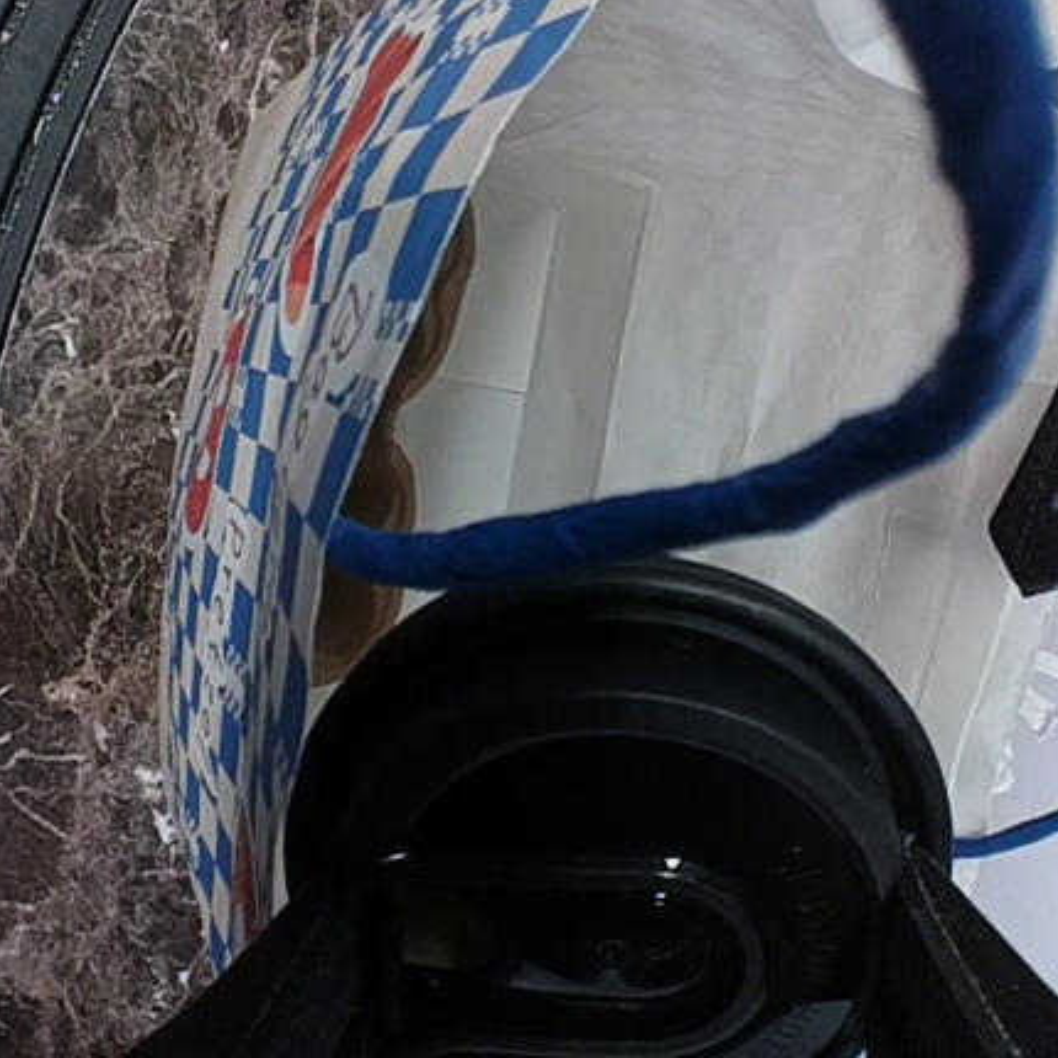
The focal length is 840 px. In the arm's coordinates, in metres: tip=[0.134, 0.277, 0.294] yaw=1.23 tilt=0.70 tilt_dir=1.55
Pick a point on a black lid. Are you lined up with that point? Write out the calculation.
Black lid: pixel (618, 813)
Where the gripper would land if it went straight down: (625, 896)
Gap right in the picture ≈ -0.006 m
Gap up in the picture ≈ 0.020 m
Picture right, in the arm's axes = (cos(yaw), sin(yaw)) = (cos(1.23), sin(1.23)) = (0.334, 0.942)
Picture up, in the arm's axes = (-sin(yaw), cos(yaw)) = (-0.942, 0.334)
Move = gap right * picture right + gap up * picture up = -0.006 * (0.334, 0.942) + 0.020 * (-0.942, 0.334) = (-0.021, 0.001) m
Target = tip + move = (0.134, 0.277) + (-0.021, 0.001) = (0.113, 0.278) m
Distance to move = sqrt((-0.021)^2 + 0.001^2) = 0.021 m
Lined up (within 0.02 m)? 0.021 >= 0.02, so no
